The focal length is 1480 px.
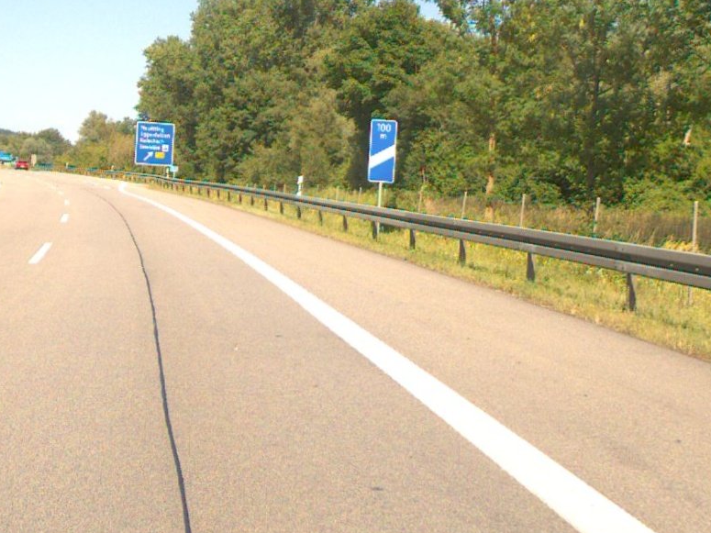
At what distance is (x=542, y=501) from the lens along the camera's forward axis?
7.02 metres

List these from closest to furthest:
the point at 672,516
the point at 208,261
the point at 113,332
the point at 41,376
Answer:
the point at 672,516, the point at 41,376, the point at 113,332, the point at 208,261

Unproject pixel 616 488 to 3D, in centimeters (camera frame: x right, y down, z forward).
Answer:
(122, 99, 728)

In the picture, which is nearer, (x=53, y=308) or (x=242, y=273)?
(x=53, y=308)

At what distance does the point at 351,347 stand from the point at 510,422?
3.73 m

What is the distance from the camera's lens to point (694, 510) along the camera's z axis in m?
6.92

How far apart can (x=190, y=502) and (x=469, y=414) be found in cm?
301

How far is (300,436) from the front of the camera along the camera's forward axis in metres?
8.51

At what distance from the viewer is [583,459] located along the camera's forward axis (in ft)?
26.2

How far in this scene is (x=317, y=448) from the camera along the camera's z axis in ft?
26.9

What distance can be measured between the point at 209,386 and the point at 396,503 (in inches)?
141

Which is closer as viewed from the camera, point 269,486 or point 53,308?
point 269,486

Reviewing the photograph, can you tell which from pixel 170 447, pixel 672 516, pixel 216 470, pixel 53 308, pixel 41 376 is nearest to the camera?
pixel 672 516

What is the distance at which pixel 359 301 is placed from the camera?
56.2 feet

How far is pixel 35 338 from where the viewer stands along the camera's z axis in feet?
42.7

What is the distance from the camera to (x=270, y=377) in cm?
1085

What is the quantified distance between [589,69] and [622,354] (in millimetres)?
25524

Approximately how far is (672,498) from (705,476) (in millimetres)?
646

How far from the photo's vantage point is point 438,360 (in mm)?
11899

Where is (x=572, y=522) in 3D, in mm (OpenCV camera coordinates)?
(921, 1038, 6570)

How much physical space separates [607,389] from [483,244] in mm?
16287

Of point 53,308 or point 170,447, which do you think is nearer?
point 170,447

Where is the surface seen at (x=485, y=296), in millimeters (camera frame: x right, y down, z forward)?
(1512, 329, 17769)
